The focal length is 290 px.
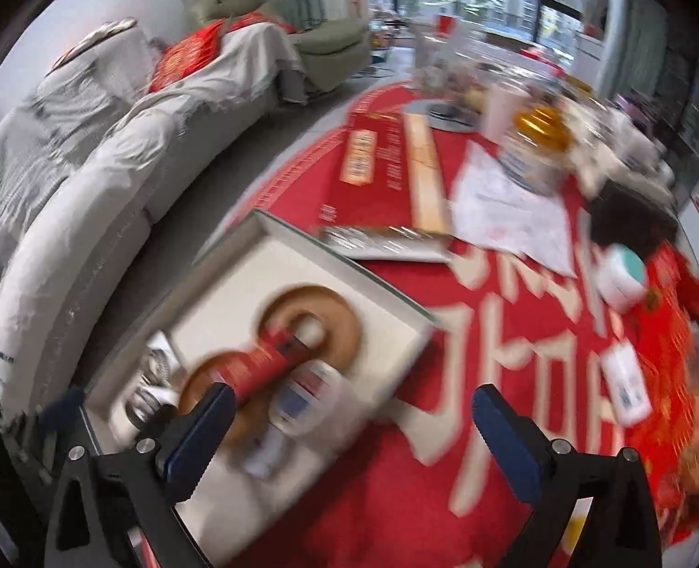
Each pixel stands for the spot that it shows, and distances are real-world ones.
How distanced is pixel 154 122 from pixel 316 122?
0.875 m

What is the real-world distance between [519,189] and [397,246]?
8.07 inches

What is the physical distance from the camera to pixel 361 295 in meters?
0.244

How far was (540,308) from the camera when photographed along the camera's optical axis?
0.224 m

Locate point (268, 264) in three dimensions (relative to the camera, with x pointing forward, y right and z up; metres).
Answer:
(0.273, -0.080, 0.020)

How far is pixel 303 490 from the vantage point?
0.455 feet

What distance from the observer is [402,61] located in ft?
6.904

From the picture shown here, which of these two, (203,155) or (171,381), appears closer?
(171,381)

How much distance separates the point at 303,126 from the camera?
4.303ft

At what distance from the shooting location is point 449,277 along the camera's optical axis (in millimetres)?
250

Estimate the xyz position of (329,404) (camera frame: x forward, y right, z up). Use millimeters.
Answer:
(147, -11, -66)

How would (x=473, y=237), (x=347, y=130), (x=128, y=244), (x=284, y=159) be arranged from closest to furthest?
1. (x=473, y=237)
2. (x=347, y=130)
3. (x=128, y=244)
4. (x=284, y=159)

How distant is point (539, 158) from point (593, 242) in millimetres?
123

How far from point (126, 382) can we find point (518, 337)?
0.377m

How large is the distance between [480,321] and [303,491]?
0.623 feet

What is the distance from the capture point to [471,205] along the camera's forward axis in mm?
291

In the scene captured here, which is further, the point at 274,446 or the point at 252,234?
the point at 252,234

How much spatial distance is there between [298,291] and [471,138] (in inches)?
14.70

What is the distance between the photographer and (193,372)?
0.624ft

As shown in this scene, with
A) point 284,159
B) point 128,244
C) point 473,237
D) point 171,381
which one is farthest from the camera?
point 284,159

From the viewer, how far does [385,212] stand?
0.268 m

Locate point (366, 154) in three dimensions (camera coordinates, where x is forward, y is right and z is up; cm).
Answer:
(33.1, 2.1, 16.3)

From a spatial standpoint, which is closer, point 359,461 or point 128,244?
point 359,461
